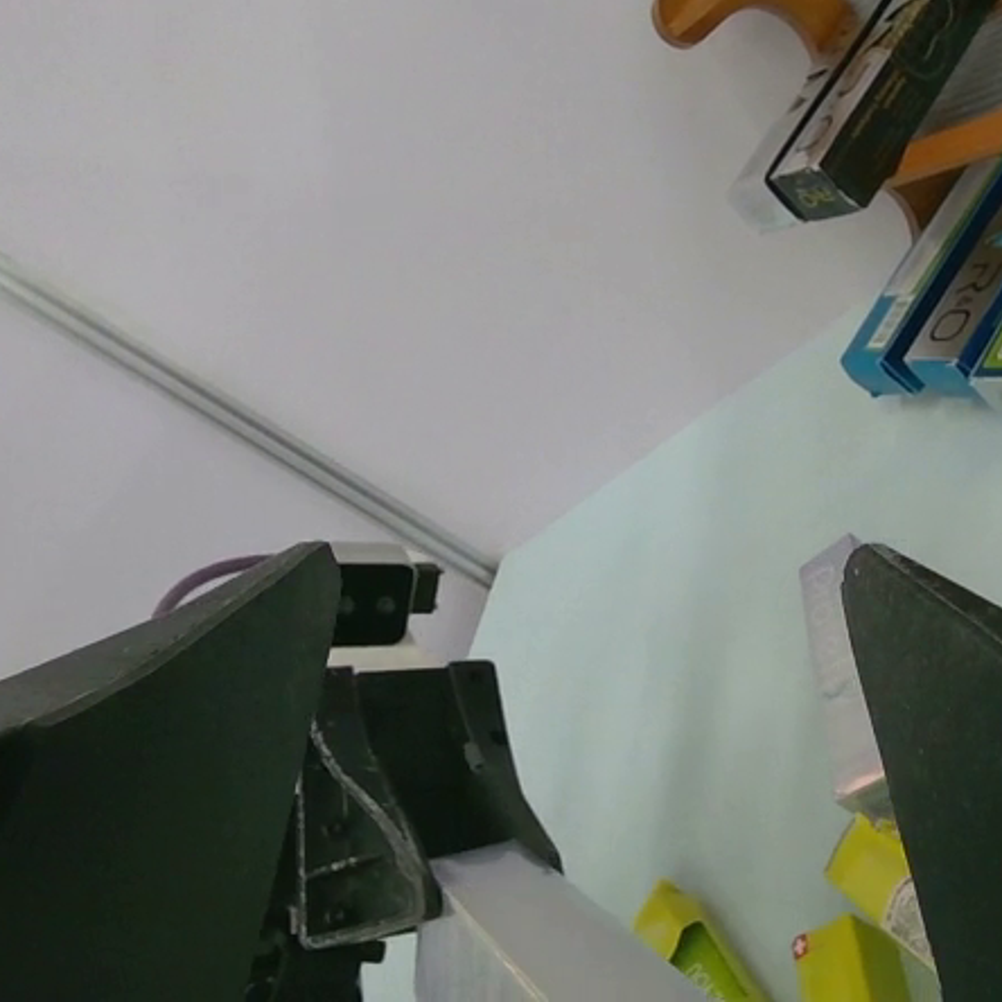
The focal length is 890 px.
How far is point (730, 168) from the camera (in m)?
0.705
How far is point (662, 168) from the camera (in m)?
0.716
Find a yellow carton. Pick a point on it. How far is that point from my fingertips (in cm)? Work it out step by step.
Where the fingertips would meet: pixel (587, 564), depth ≈ 14.9 cm
Yellow carton: pixel (847, 962), depth ≈ 38.1 cm
Ahead = object depth - fingertip depth = 38.1 - 14.9 = 23.2 cm
Right of the fingertips ≈ 11.2 cm
Down from the fingertips ≈ 20.0 cm
Total distance = √(ahead² + right² + down²) = √(23.2² + 11.2² + 20.0²) = 32.6 cm
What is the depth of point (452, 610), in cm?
112.7
